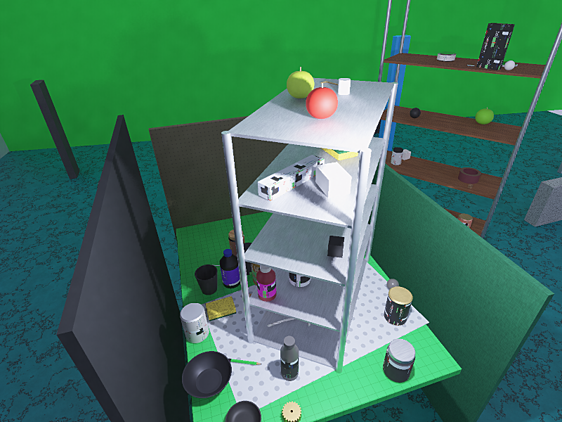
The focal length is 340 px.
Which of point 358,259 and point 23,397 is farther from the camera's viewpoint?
point 23,397

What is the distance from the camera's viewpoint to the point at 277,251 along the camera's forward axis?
2.958ft

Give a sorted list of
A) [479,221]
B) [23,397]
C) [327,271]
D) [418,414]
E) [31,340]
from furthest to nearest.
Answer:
1. [479,221]
2. [31,340]
3. [23,397]
4. [418,414]
5. [327,271]

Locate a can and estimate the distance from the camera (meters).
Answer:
(397, 306), 1.058 meters

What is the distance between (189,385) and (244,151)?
920mm

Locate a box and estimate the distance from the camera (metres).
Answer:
[289, 178], 0.806 metres

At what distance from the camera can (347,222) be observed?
2.339ft

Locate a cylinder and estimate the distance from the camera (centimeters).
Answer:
[343,86], 88.4 centimeters

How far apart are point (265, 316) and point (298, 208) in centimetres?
53.4

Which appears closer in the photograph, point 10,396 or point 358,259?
point 358,259

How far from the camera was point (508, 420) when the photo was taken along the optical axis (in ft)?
4.69

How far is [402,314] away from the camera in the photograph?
107.3 cm

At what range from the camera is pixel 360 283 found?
1261 millimetres

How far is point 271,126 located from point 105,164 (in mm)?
503

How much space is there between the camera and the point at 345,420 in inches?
56.97

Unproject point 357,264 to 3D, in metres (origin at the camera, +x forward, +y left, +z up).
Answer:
(1.099, -0.249, -0.171)

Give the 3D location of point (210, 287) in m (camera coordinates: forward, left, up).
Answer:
(1.214, 0.252, -0.272)

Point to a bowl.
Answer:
[206, 374]

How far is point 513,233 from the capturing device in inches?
96.85

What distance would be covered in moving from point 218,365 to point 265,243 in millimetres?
396

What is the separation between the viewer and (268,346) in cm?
105.6
